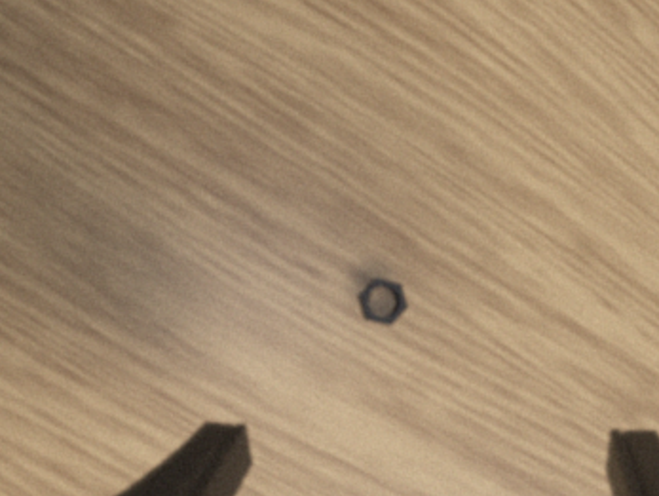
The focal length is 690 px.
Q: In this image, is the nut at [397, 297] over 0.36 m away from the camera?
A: No
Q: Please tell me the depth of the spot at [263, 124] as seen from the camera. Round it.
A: Depth: 0.16 m.
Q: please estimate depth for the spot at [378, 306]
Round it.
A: The camera is 0.16 m from the spot at [378, 306].
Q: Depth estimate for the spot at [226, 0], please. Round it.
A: 0.16 m or so.
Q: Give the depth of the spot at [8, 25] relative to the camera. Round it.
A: 0.15 m.
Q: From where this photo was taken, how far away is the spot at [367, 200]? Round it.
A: I'd say 0.16 m.
